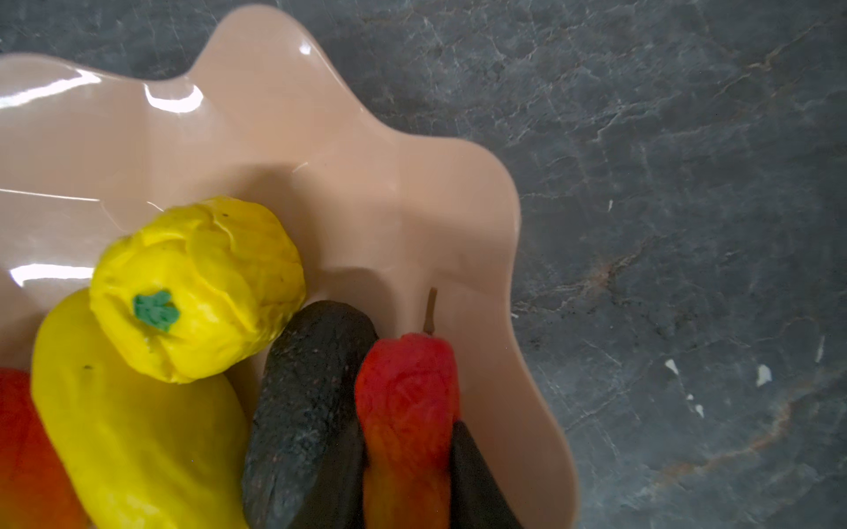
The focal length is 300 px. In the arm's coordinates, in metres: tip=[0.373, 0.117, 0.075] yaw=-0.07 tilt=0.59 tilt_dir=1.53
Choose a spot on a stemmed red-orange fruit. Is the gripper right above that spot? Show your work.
Stemmed red-orange fruit: at (408, 389)
Going straight down, the gripper lands at: (405, 432)
Error right in the image ≈ 0.002 m
Error up in the image ≈ 0.015 m
Image right, in the arm's axes = (cos(yaw), sin(yaw)) = (cos(-0.07), sin(-0.07)) = (0.998, -0.070)
Image up, in the arm's axes = (-sin(yaw), cos(yaw)) = (0.070, 0.998)
Move = error right * image right + error up * image up = 0.002 * (0.998, -0.070) + 0.015 * (0.070, 0.998) = (0.003, 0.015) m
New position = tip + move = (0.373, 0.117) + (0.003, 0.015) = (0.376, 0.132) m
Distance to move = sqrt(0.003^2 + 0.015^2) = 0.015 m
Lined up (within 0.02 m)? 0.015 < 0.02, so yes
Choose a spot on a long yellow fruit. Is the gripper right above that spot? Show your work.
Long yellow fruit: at (137, 435)
Going straight down, the gripper lands at: (405, 432)
Error right in the image ≈ -0.090 m
Error up in the image ≈ -0.003 m
Image right, in the arm's axes = (cos(yaw), sin(yaw)) = (cos(-0.07), sin(-0.07)) = (0.998, -0.070)
Image up, in the arm's axes = (-sin(yaw), cos(yaw)) = (0.070, 0.998)
Move = error right * image right + error up * image up = -0.090 * (0.998, -0.070) + (-0.003) * (0.070, 0.998) = (-0.090, 0.003) m
New position = tip + move = (0.373, 0.117) + (-0.090, 0.003) = (0.283, 0.120) m
Distance to move = sqrt((-0.090)^2 + 0.003^2) = 0.090 m
Lined up (within 0.02 m)? 0.090 >= 0.02, so no
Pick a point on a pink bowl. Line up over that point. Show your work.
Pink bowl: at (389, 160)
Going straight down, the gripper lands at: (405, 432)
Error right in the image ≈ -0.005 m
Error up in the image ≈ 0.090 m
Image right, in the arm's axes = (cos(yaw), sin(yaw)) = (cos(-0.07), sin(-0.07)) = (0.998, -0.070)
Image up, in the arm's axes = (-sin(yaw), cos(yaw)) = (0.070, 0.998)
Move = error right * image right + error up * image up = -0.005 * (0.998, -0.070) + 0.090 * (0.070, 0.998) = (0.001, 0.090) m
New position = tip + move = (0.373, 0.117) + (0.001, 0.090) = (0.374, 0.207) m
Distance to move = sqrt(0.001^2 + 0.090^2) = 0.090 m
Lined up already (within 0.02 m)? 0.090 >= 0.02, so no
